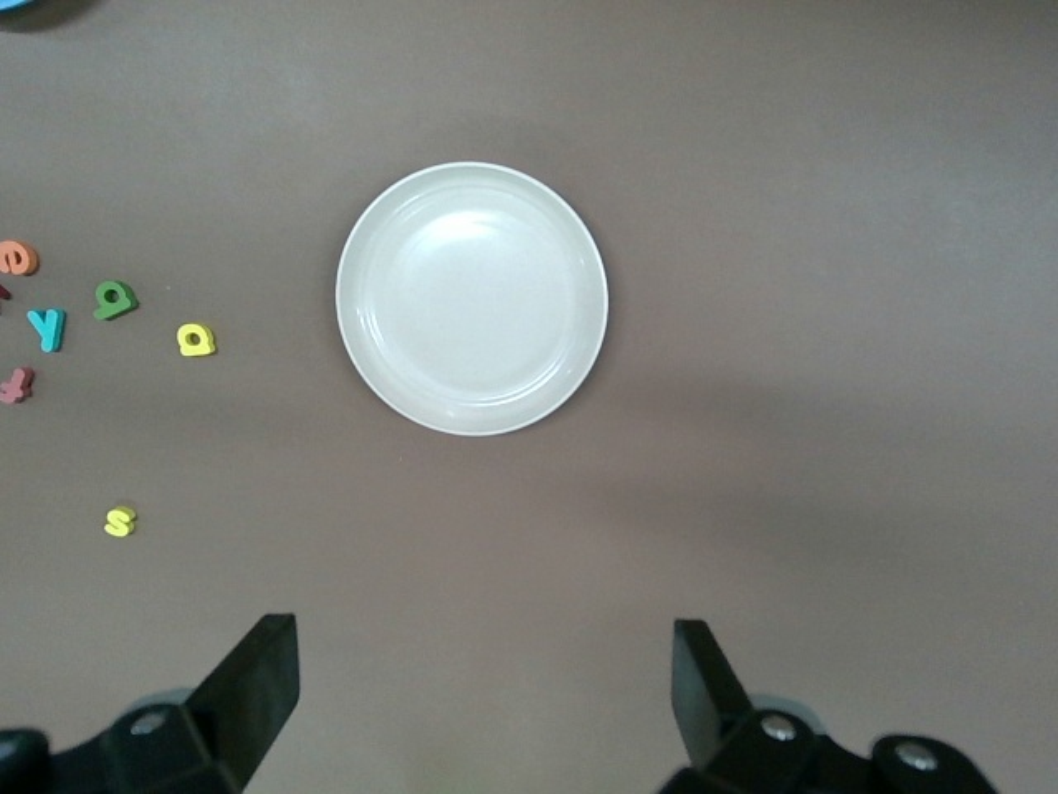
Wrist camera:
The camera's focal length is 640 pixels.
(1) Please report the distance between the lens and the beige plate. Tell me briefly.
Solution: About 48.5 centimetres.
(2) Width across the beige plate, please. Tell me briefly.
Solution: Looks like 19.9 centimetres.
